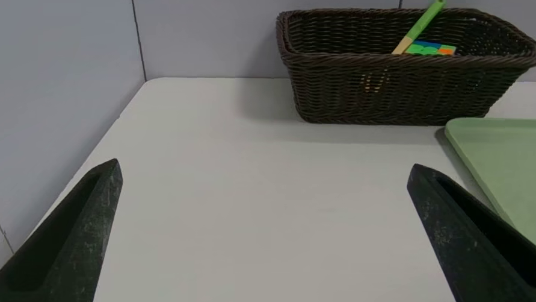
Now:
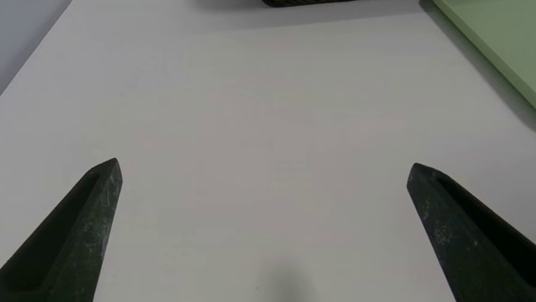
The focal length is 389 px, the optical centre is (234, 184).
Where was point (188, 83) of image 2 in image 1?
[231, 186]
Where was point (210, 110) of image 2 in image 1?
[248, 214]
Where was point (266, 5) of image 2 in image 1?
[303, 120]
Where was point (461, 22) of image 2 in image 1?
[468, 161]
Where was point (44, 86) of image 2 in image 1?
hidden
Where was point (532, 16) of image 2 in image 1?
[530, 162]
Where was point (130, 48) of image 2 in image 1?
[185, 145]
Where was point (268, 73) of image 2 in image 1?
[299, 186]
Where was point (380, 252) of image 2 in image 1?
out of view
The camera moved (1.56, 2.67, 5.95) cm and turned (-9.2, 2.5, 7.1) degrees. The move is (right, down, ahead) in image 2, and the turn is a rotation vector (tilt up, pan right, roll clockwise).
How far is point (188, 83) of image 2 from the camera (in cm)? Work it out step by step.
Same point in image 1: (231, 186)
Lens distortion: small
Corrected for the turn = (231, 186) rotated by (9.2, -2.5, -7.1) degrees = (210, 125)
Shift in y = 125 − 83 = 42 px
Pixels from centre = 125 − 184 = -59 px
Depth = (focal length × move down − pixels from centre × move ahead) ÷ shift = (389 × 2.67 − (-59) × 5.95) ÷ 42 = (1038.63 − (-351.05)) ÷ 42 = 1389.68 ÷ 42 = 33.1 cm
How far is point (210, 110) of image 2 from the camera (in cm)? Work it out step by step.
Same point in image 1: (248, 214)
Lens distortion: small
Corrected for the turn = (248, 214) rotated by (9.2, -2.5, -7.1) degrees = (231, 151)
Shift in y = 151 − 110 = 41 px
Pixels from centre = 151 − 184 = -33 px
Depth = (focal length × move down − pixels from centre × move ahead) ÷ shift = (389 × 2.67 − (-33) × 5.95) ÷ 41 = (1038.63 − (-196.35)) ÷ 41 = 1234.98 ÷ 41 = 30.1 cm
